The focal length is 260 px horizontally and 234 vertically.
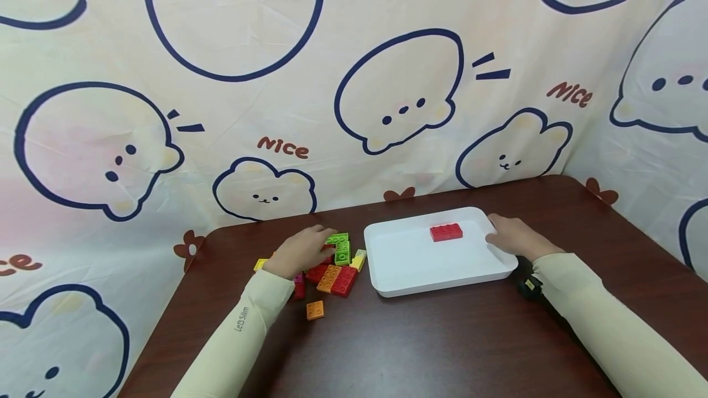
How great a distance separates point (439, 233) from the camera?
0.580 meters

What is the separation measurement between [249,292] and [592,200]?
74.4 centimetres

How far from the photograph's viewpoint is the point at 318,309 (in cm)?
49.0

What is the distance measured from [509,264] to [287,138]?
516mm

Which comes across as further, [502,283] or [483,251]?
[483,251]

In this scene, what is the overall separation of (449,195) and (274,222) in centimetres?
48.8

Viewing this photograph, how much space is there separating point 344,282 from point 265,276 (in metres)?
0.165

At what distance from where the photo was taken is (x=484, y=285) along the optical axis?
1.627ft

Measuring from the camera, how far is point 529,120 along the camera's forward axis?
1.873 ft

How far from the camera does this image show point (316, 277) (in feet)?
1.797

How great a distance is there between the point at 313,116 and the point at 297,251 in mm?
286

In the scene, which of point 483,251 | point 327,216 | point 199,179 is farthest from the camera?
point 327,216

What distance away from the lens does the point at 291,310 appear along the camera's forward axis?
0.511 metres

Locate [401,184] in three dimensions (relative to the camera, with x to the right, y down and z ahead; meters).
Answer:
(0.108, -0.044, 0.697)

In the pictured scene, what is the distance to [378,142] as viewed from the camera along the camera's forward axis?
583mm

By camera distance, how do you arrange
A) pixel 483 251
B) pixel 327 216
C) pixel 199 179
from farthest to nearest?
pixel 327 216, pixel 199 179, pixel 483 251

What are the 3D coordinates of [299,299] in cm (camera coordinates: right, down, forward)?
(-12.1, 22.1, 52.6)

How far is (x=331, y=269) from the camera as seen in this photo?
21.74 inches

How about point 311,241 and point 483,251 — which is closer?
point 311,241

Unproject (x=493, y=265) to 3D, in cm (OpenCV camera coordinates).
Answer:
(25.3, 14.1, 50.4)

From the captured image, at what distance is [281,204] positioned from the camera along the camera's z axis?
27.32 inches

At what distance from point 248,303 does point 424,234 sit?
0.382 m

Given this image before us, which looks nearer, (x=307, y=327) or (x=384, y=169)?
(x=307, y=327)
